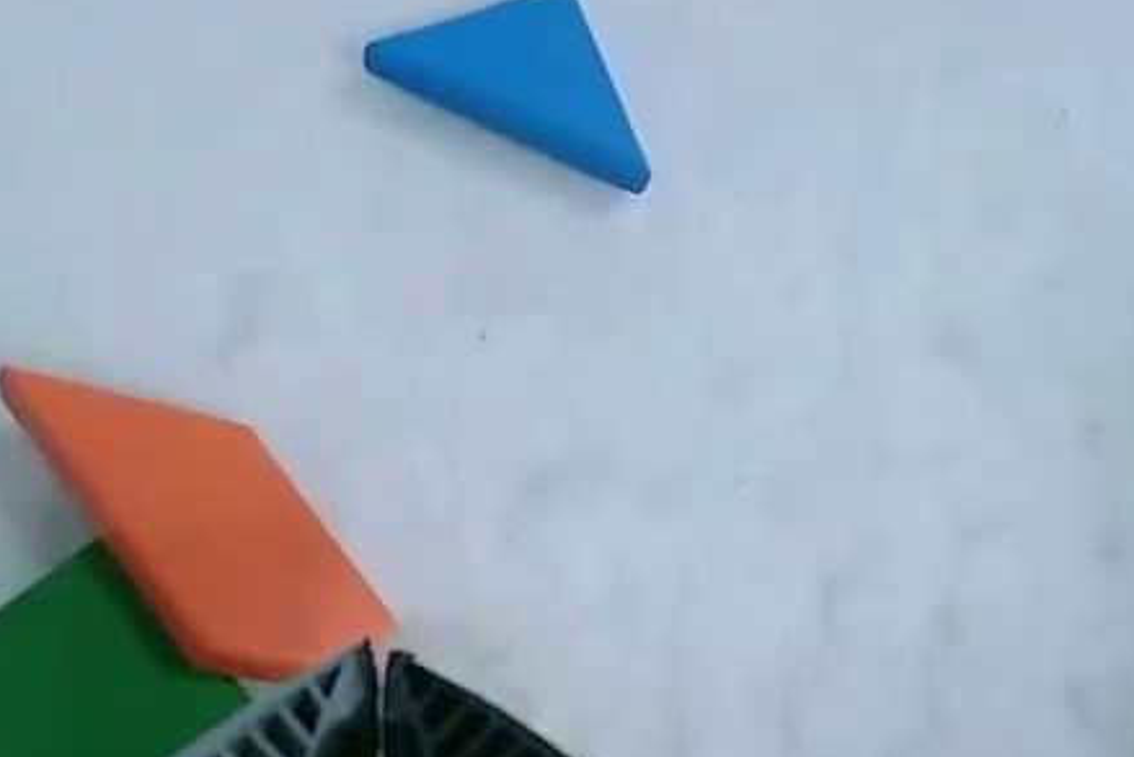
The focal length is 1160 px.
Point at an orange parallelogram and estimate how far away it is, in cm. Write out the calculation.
Location: (192, 518)
Edges: (119, 559), (269, 449)
Apparent size = √((269 - 119)² + (559 - 449)²) = 186 px
Physical size ≈ 2.5 cm
Depth = focal length · physical size / apparent size = 1160 · 2.5 / 186 = 15.6 cm
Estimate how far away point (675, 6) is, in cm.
18.5
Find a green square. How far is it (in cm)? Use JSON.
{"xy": [52, 701], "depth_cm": 15.2}
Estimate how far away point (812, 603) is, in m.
0.172
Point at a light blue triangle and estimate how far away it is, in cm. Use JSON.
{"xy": [523, 83], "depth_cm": 17.3}
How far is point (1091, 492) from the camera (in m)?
0.178
